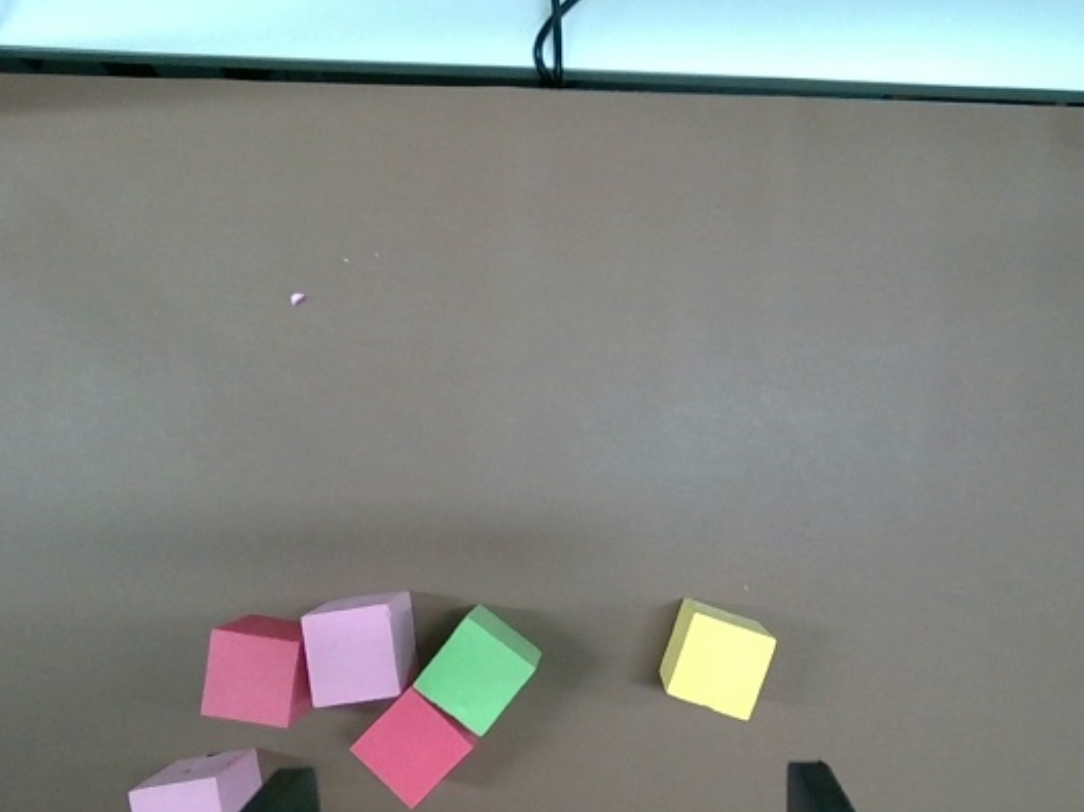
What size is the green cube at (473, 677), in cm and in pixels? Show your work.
Real span: about 7.0 cm
Edge pixels: (447, 711), (511, 629)
Span in the image = sqrt((511 - 447)^2 + (711 - 629)^2) = 104 px
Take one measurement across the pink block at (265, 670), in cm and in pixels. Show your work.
Real span: about 6.5 cm
Edge pixels: (209, 663), (304, 676)
Span in the image = sqrt((304 - 209)^2 + (676 - 663)^2) = 96 px
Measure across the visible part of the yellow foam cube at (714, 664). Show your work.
Real span: about 6.3 cm
Edge pixels: (701, 704), (732, 614)
Span in the image = sqrt((732 - 701)^2 + (704 - 614)^2) = 95 px
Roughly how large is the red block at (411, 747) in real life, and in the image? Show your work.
Real span: about 6.2 cm
Edge pixels: (380, 780), (443, 715)
Span in the image = sqrt((443 - 380)^2 + (780 - 715)^2) = 91 px
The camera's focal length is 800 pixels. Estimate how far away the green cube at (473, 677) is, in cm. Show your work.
Depth = focal length * real span / span in the image = 800 * 7.0 / 104 = 53.8 cm
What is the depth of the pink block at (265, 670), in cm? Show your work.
Depth = focal length * real span / span in the image = 800 * 6.5 / 96 = 54.2 cm
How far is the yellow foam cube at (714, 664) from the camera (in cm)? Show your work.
Depth = focal length * real span / span in the image = 800 * 6.3 / 95 = 53.1 cm
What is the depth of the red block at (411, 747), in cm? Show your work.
Depth = focal length * real span / span in the image = 800 * 6.2 / 91 = 54.5 cm
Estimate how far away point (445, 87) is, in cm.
58.2
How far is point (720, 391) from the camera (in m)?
0.586
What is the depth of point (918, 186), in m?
0.583
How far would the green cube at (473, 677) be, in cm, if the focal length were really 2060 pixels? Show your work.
Depth = focal length * real span / span in the image = 2060 * 7.0 / 104 = 138.7 cm
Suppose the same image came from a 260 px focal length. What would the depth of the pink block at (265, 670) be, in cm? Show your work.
Depth = focal length * real span / span in the image = 260 * 6.5 / 96 = 17.6 cm
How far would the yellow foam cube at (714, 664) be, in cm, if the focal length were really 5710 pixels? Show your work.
Depth = focal length * real span / span in the image = 5710 * 6.3 / 95 = 378.7 cm
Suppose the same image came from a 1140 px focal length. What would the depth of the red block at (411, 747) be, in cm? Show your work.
Depth = focal length * real span / span in the image = 1140 * 6.2 / 91 = 77.7 cm
